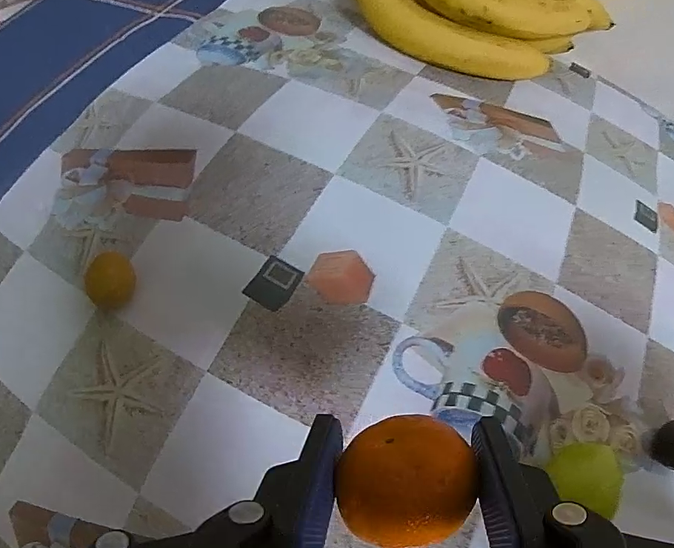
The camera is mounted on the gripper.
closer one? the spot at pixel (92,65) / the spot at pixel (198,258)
the spot at pixel (198,258)
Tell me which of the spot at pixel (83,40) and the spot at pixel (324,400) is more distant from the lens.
the spot at pixel (83,40)
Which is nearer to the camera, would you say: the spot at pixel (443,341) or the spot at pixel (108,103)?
the spot at pixel (443,341)
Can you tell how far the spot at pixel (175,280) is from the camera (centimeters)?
about 20.9 cm
